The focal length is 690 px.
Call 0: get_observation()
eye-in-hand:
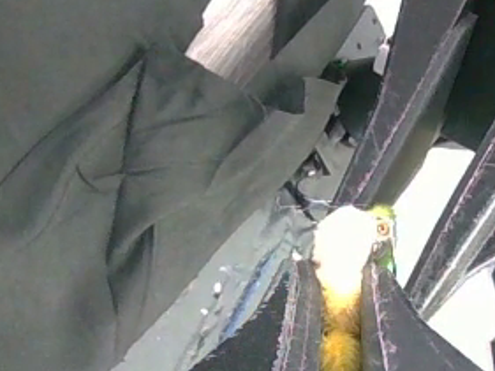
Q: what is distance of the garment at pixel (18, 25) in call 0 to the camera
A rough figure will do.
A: roughly 32 centimeters
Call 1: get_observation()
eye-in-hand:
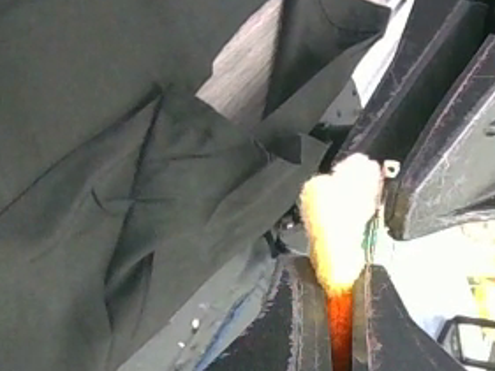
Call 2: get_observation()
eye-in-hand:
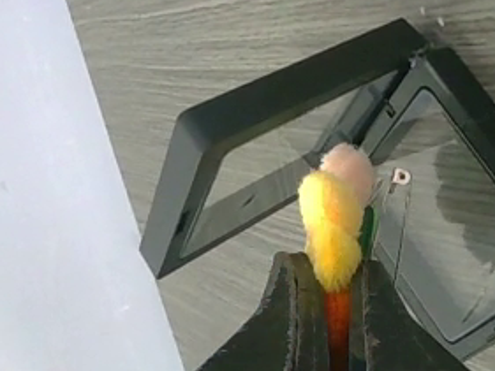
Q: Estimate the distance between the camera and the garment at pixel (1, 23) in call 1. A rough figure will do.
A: roughly 32 centimeters
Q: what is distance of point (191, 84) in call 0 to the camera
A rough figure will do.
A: roughly 37 centimeters
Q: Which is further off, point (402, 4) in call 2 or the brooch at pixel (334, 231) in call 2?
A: point (402, 4) in call 2
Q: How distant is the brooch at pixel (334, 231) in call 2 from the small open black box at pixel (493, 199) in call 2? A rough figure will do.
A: roughly 6 centimeters
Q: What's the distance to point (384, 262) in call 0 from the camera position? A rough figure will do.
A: roughly 14 centimeters
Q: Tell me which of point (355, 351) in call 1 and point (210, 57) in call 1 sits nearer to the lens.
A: point (355, 351) in call 1
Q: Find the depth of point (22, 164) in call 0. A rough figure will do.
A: roughly 32 centimeters
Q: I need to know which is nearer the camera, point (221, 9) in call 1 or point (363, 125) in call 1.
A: point (363, 125) in call 1
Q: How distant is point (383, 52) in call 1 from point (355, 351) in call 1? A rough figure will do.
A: roughly 65 centimeters
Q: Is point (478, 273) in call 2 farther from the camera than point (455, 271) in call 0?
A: yes
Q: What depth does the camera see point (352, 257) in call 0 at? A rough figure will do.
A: roughly 14 centimeters
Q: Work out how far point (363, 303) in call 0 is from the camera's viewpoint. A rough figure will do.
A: roughly 12 centimeters
